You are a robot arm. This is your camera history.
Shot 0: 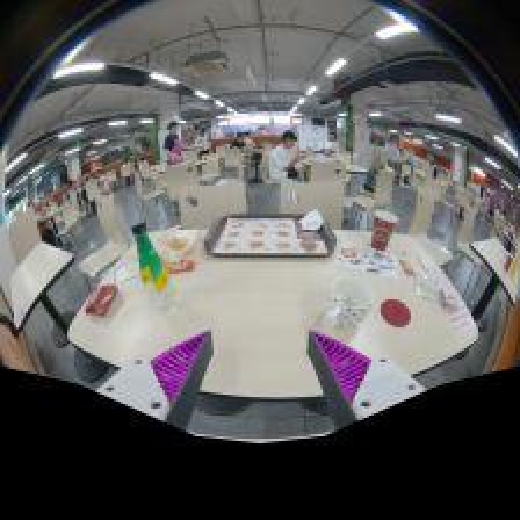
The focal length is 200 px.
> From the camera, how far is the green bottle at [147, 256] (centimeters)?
about 34.8 cm
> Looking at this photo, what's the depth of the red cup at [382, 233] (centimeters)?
about 57.9 cm
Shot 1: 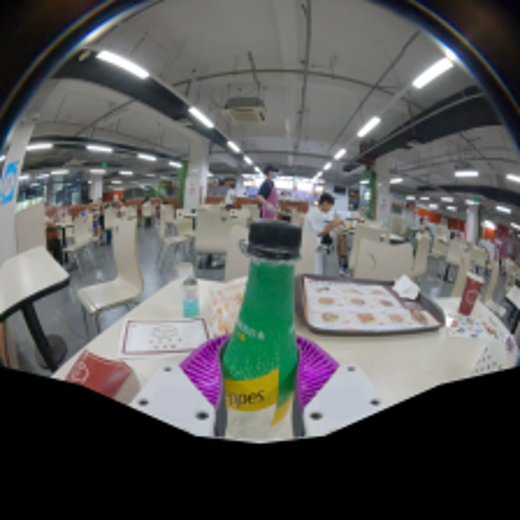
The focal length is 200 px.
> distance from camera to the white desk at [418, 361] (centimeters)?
about 23.8 cm
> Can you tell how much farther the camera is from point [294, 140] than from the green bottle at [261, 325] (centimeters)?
about 560.2 cm
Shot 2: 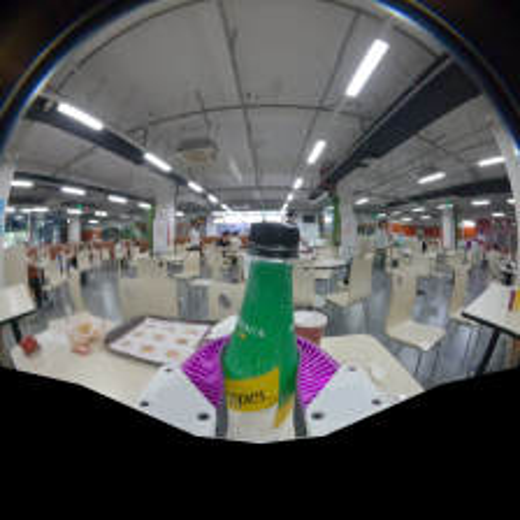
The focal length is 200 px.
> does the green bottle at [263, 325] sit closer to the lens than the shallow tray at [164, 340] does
yes
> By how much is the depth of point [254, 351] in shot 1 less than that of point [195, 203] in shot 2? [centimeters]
707.6 cm
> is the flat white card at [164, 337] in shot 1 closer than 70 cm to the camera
yes
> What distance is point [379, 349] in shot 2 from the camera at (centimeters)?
about 46.2 cm
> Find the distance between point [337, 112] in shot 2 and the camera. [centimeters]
about 210.6 cm
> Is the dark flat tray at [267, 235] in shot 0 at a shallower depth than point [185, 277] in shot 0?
no
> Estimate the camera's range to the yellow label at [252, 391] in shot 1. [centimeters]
about 9.2 cm
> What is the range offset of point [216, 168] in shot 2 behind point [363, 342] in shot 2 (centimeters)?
about 517.7 cm
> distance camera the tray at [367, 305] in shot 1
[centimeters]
about 44.5 cm
